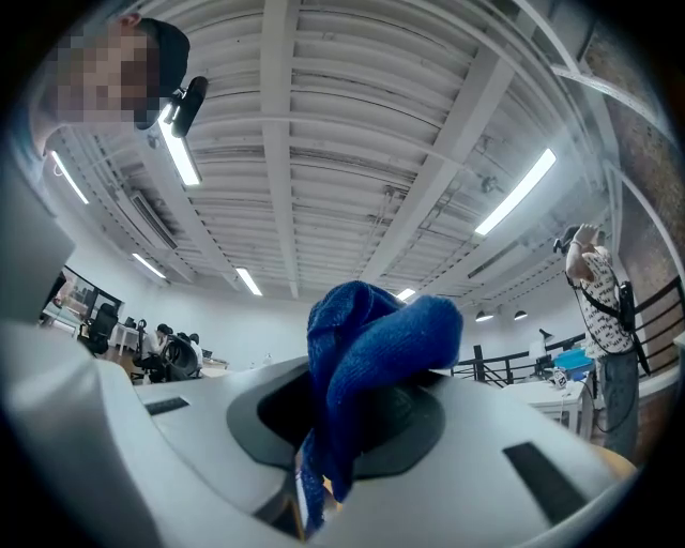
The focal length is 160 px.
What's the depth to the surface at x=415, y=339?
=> Roughly 0.07 metres from the viewpoint.
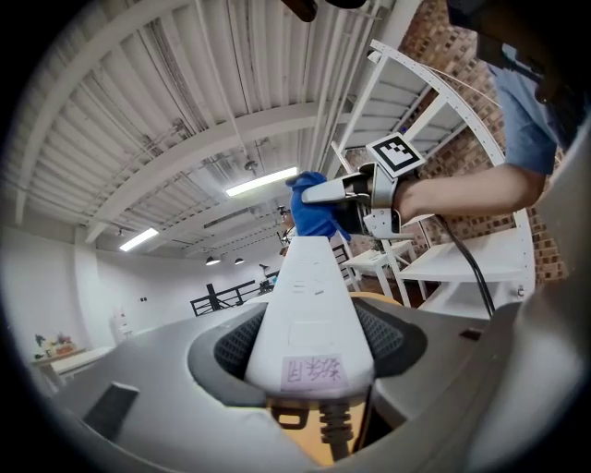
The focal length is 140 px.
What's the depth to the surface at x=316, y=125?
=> Roughly 1.61 metres from the viewpoint.
